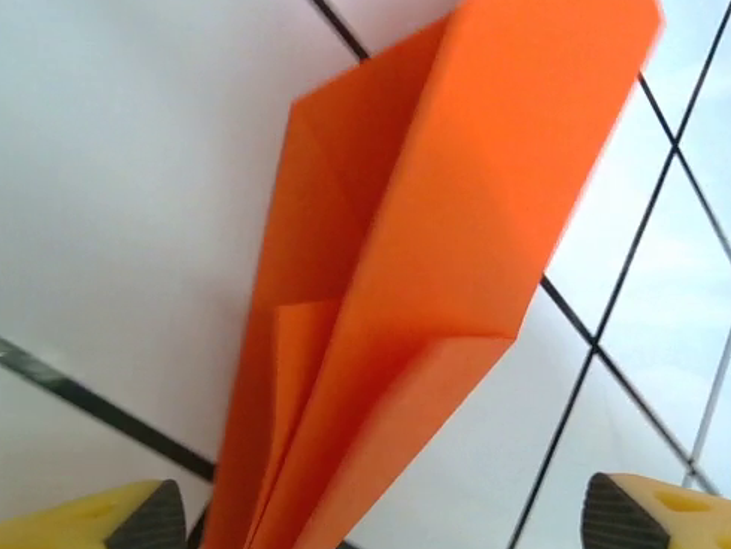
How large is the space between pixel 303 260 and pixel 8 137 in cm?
6.0

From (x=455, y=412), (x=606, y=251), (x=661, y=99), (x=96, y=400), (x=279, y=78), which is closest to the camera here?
(x=96, y=400)

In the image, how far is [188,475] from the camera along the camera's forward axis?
4.67 inches

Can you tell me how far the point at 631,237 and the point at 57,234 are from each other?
19.8 centimetres

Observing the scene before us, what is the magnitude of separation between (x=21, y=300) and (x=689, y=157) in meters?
0.259

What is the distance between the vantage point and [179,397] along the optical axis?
4.64 inches

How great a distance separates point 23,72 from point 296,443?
8.2cm

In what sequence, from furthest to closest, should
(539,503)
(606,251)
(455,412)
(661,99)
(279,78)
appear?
(661,99) → (606,251) → (539,503) → (455,412) → (279,78)

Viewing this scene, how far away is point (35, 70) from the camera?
4.06 inches

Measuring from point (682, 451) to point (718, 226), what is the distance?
10.6 centimetres

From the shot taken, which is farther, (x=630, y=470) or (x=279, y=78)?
(x=630, y=470)

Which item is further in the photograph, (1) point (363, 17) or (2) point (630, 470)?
(2) point (630, 470)

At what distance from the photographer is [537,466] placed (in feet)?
0.622

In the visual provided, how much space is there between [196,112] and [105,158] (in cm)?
2.1

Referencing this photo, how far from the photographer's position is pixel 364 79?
14.1cm

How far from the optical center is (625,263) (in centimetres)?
22.2

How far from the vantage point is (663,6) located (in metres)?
0.240

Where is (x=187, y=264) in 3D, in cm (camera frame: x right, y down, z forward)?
(-3.6, -0.2, 11.9)

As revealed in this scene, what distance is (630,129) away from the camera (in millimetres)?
224

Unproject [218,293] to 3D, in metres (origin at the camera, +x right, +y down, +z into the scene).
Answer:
(-0.031, 0.004, 0.123)

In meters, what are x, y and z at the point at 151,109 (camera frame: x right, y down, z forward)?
(-0.041, -0.032, 0.115)

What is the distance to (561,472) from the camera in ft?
0.649

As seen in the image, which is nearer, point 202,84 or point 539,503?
point 202,84
